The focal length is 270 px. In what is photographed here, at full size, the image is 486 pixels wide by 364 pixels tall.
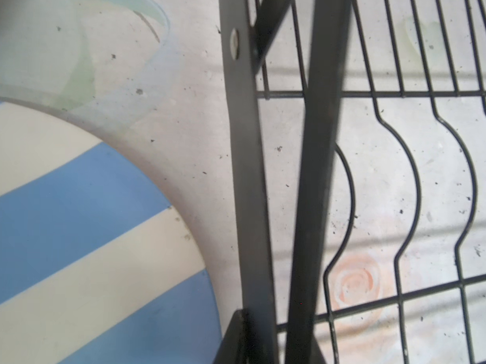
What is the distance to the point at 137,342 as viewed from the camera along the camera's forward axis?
4.52 inches

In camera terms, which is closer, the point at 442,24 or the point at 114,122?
the point at 114,122

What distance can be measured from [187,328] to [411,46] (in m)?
0.183

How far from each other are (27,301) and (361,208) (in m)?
0.149

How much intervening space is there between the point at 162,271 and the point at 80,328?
35 mm

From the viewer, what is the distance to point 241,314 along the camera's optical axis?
0.290ft

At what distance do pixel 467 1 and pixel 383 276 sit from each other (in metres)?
0.173

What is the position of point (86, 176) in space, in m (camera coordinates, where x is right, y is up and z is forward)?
(-0.063, 0.002, 0.116)

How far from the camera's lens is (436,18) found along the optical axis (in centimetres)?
15.1

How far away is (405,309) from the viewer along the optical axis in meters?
0.134

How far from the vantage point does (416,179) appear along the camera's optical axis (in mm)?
139

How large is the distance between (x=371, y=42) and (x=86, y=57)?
5.79 inches

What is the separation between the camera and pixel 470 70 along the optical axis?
5.91 inches

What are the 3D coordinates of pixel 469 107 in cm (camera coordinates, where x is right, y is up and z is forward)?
(13.9, 4.3, 14.8)

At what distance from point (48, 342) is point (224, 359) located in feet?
0.274

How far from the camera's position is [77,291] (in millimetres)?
115

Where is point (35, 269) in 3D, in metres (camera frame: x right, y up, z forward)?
(-0.080, -0.031, 0.114)

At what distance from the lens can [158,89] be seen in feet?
0.433

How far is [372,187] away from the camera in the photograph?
136 mm

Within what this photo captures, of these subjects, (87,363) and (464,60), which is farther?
(464,60)

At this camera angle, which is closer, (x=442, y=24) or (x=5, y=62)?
(x=5, y=62)
